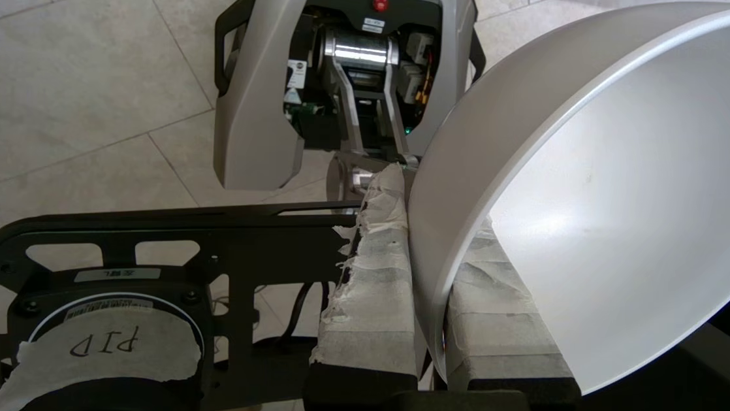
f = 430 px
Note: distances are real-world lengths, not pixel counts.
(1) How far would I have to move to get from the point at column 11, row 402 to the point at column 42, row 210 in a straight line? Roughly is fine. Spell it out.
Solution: One hundred twenty-four centimetres.
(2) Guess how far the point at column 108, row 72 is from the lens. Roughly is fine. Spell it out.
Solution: One hundred one centimetres.
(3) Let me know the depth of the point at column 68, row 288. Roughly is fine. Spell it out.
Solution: Twenty-three centimetres.
